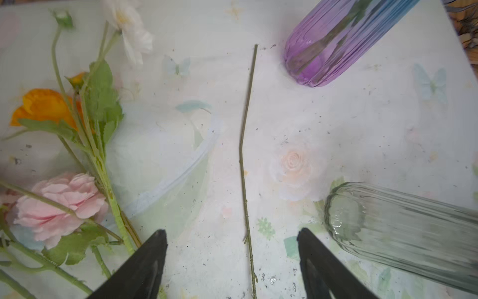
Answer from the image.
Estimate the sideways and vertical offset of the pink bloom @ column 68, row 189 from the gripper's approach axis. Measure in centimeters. To line the gripper up with the pink bloom @ column 68, row 189 in its own frame, it should move 17.5 cm left and 3.4 cm down.
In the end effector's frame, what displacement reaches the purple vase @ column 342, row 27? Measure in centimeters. 14.0 cm right, 11.5 cm up and 18.4 cm forward in the gripper frame.
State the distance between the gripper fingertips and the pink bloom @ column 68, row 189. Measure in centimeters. That's about 19.6 cm.
